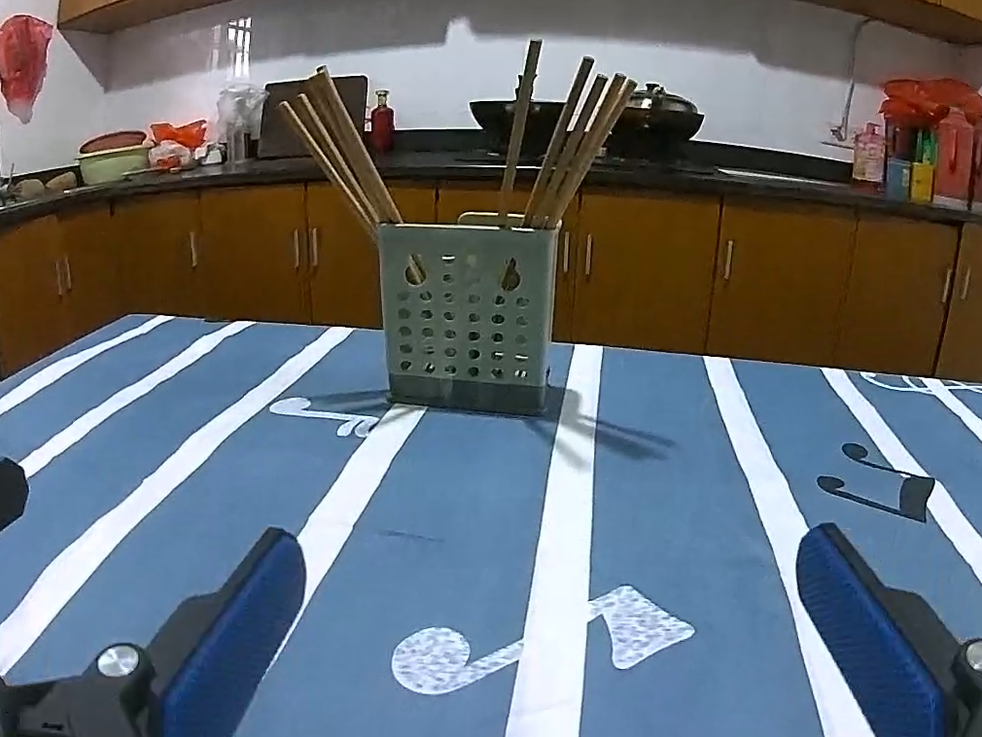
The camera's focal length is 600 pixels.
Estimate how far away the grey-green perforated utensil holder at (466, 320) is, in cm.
45.2
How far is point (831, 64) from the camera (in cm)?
182.2
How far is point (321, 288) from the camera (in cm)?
160.2
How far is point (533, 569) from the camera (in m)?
0.29
